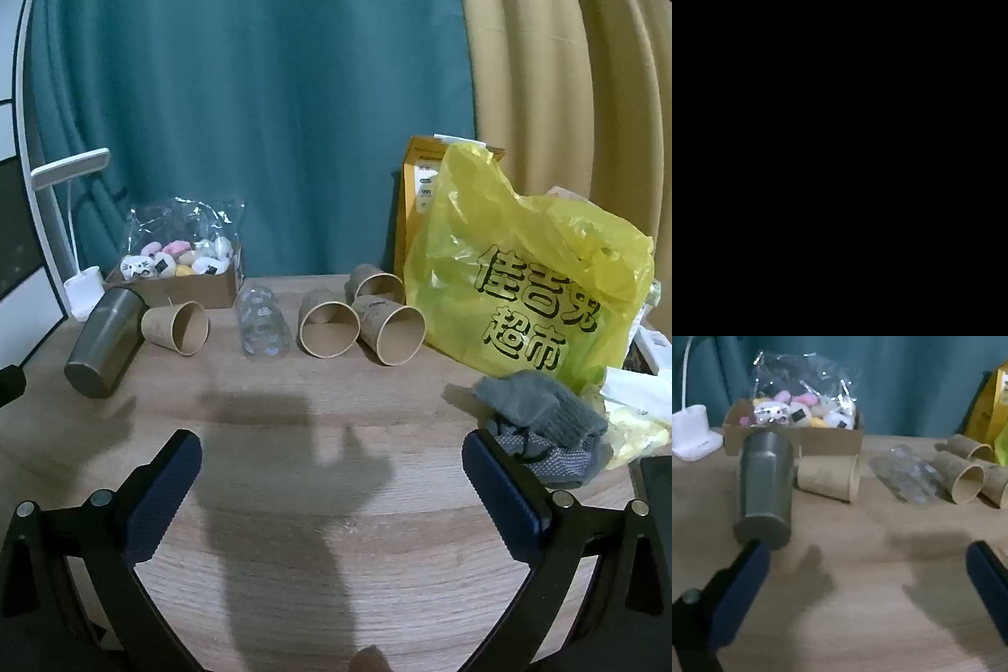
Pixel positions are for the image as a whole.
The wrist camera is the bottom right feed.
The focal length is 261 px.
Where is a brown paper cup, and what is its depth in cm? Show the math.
Position in the image: (828, 478)
Opposite edges: (828, 456), (828, 496)
Apparent size = 496 - 456 = 40 px
Physical size: about 5.8 cm
Distance from the camera = focal length * physical size / apparent size = 261 * 5.8 / 40 = 37.8 cm
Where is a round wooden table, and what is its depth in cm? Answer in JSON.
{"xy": [868, 643], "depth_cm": 21.9}
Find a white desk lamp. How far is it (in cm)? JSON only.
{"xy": [694, 428], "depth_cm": 42.2}
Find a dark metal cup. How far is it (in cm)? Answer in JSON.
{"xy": [766, 487], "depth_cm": 28.4}
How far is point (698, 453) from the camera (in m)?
0.420
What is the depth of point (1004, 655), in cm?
20.6
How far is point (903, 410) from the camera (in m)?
0.594
